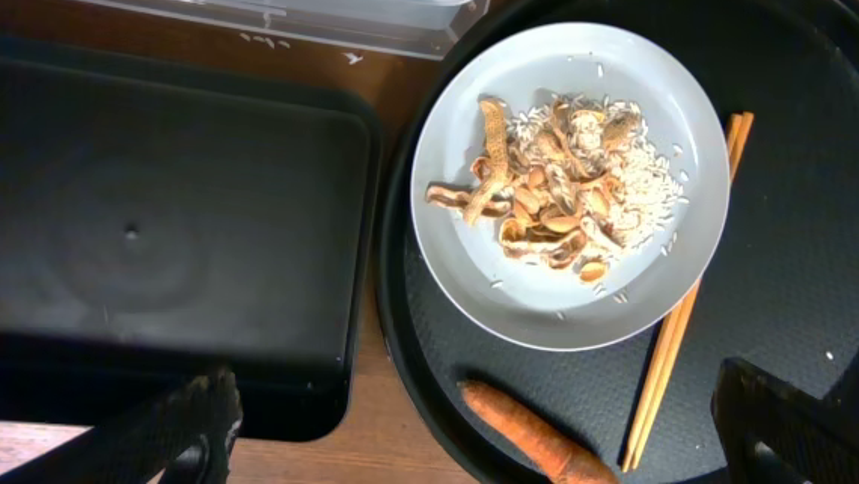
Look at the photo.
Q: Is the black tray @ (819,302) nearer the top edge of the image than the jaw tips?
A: yes
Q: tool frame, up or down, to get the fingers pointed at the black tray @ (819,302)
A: down
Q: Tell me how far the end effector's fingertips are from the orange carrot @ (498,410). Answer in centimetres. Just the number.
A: 21.8
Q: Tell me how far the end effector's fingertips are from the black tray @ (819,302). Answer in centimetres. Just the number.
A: 32.6
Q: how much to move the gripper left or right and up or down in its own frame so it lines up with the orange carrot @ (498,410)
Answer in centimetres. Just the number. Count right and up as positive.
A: 1.1, -16.5
